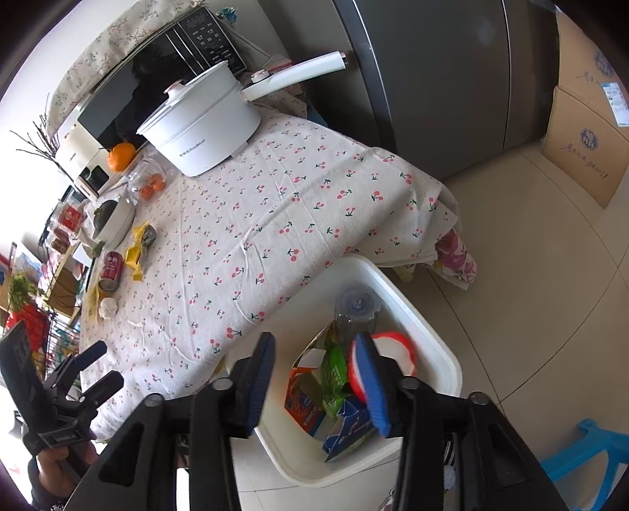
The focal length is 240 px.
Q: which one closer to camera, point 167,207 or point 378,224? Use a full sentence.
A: Looking at point 167,207 and point 378,224, the camera sits closer to point 378,224.
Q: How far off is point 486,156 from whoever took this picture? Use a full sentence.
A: The camera depth at point 486,156 is 51.3 centimeters.
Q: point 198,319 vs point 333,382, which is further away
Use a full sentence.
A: Seen from the camera, of point 198,319 and point 333,382 the further one is point 333,382.
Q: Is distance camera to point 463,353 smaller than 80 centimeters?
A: yes
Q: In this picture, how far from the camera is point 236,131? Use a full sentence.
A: Point 236,131 has a depth from the camera of 38.8 centimeters.
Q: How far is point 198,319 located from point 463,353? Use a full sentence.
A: Measured point to point, point 198,319 and point 463,353 are 48.0 centimeters apart.
